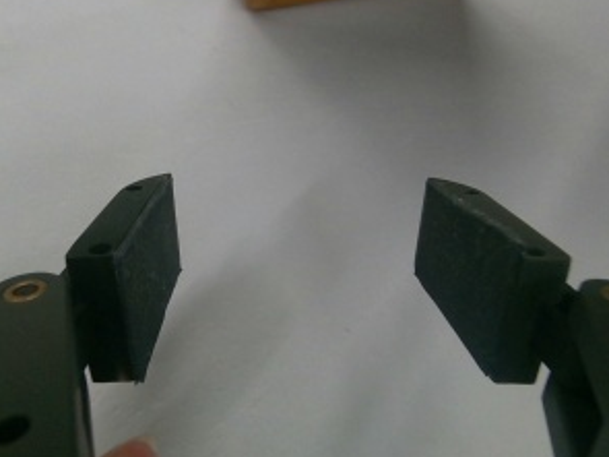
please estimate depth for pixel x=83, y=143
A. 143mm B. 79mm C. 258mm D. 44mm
A
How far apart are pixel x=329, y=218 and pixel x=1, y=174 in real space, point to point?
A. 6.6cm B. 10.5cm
B
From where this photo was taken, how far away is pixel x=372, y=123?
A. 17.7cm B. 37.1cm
A
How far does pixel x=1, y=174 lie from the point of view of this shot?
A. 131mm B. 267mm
A
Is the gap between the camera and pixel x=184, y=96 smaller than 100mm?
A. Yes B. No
B
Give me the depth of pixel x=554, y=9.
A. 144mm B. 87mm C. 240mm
C
